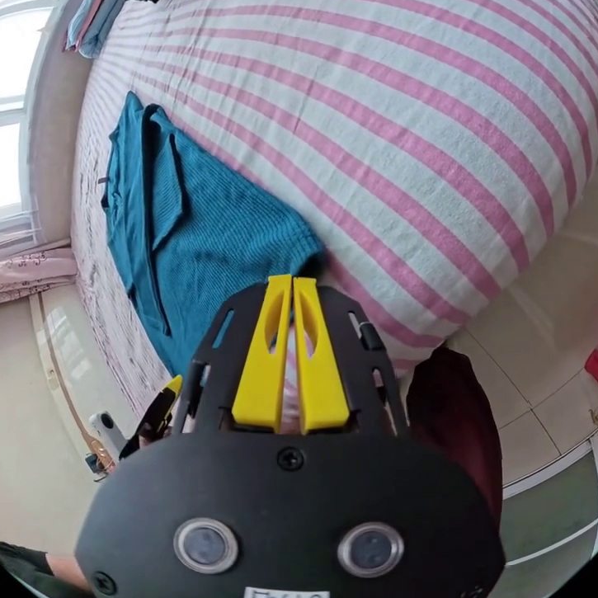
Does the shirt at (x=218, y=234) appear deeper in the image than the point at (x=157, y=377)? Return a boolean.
False
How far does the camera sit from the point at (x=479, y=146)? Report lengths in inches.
3.7 inches
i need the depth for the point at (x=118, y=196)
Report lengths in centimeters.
43.6 centimeters
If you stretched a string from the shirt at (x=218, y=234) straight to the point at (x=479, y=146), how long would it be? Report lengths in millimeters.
262 millimeters
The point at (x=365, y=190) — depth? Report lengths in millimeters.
146 millimeters
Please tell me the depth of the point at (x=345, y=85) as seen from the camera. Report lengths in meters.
0.126 meters
